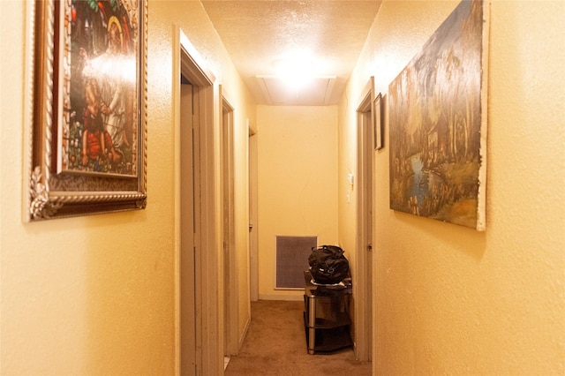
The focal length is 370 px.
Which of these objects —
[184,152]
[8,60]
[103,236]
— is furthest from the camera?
[184,152]

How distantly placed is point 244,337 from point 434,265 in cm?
252

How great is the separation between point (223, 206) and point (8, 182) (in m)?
2.19

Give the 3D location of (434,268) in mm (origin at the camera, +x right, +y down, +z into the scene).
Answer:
(515, 273, 1257)

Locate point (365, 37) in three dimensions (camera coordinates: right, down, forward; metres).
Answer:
(0.56, -1.01, 2.50)

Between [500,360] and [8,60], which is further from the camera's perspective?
[500,360]

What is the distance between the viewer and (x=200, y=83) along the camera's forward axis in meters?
2.21

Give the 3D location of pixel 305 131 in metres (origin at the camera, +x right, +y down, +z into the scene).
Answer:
(0.28, -0.67, 4.45)

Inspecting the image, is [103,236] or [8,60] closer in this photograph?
[8,60]

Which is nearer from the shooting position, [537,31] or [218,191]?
[537,31]

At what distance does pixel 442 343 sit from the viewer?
1188 mm

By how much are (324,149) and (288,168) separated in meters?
0.48

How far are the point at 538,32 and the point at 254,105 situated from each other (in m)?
3.76

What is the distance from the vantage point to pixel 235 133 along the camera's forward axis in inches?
121

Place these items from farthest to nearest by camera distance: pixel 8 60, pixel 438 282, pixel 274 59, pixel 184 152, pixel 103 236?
1. pixel 274 59
2. pixel 184 152
3. pixel 438 282
4. pixel 103 236
5. pixel 8 60

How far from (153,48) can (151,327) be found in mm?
1025

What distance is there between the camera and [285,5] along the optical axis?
6.81ft

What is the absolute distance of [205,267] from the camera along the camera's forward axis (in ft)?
7.66

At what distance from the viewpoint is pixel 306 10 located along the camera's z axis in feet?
6.96

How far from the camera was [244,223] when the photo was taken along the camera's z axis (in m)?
3.57

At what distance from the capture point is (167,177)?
153 cm

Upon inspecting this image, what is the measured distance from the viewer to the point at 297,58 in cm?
292

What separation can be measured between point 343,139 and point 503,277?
122 inches
